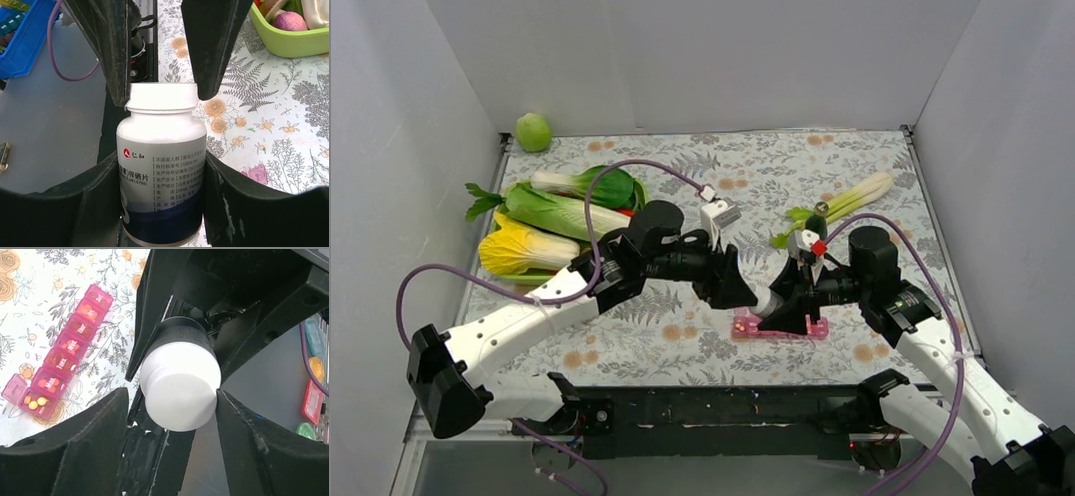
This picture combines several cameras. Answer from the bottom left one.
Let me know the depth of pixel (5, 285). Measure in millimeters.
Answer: approx. 343 millimeters
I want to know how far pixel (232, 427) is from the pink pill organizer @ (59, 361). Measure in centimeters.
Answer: approx. 28.8 centimeters
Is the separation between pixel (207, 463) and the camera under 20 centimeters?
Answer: no
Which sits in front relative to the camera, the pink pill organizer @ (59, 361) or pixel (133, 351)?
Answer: pixel (133, 351)
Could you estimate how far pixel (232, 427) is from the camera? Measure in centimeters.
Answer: approx. 10.6 centimeters
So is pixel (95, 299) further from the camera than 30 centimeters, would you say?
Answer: yes
